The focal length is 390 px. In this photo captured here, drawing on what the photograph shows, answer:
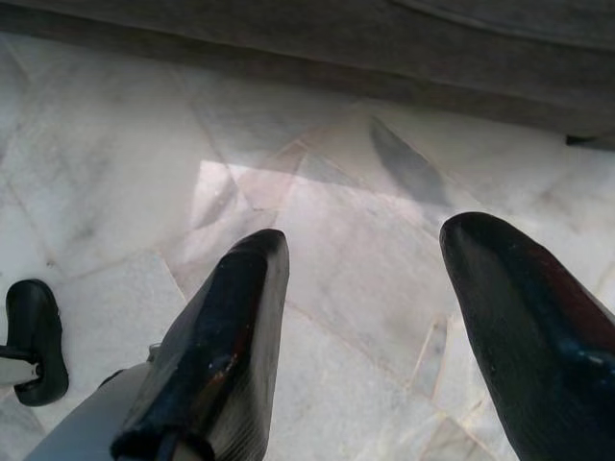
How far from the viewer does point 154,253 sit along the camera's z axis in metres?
0.618

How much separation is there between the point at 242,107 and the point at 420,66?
33.4cm

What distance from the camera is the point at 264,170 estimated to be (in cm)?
64.9

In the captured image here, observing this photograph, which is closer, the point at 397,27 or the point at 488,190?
the point at 397,27

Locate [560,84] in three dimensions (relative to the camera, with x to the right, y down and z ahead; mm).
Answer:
(270, -146, 409)

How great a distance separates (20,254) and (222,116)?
382mm

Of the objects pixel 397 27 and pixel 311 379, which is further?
pixel 311 379

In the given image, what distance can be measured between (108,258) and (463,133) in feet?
2.118

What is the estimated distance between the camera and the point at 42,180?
610 mm

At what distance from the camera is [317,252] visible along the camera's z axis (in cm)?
65.0

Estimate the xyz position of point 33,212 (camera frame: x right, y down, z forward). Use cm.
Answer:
(-43.0, -1.4, 60.4)

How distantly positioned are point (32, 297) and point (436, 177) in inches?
26.70

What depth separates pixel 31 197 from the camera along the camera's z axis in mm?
606

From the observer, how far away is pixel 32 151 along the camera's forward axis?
612 mm

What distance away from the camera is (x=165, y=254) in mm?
620

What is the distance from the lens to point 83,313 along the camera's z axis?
59.8 centimetres

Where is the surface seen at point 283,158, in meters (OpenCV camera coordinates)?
(-0.039, -0.107, 0.654)

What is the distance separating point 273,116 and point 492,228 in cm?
60.8

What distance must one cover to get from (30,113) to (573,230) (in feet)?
3.168

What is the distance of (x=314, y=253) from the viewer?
2.131 feet

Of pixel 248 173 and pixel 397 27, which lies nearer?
pixel 397 27
